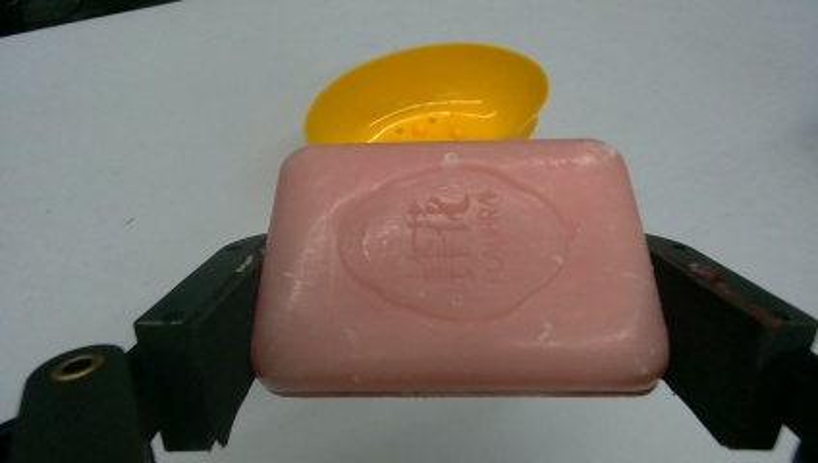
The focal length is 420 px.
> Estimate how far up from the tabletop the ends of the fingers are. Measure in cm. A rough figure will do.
10
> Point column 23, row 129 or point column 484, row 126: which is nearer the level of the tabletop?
point column 23, row 129
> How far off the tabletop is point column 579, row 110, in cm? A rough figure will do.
0
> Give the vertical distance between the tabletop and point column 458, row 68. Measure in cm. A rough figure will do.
4
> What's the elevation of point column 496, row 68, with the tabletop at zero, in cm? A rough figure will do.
5
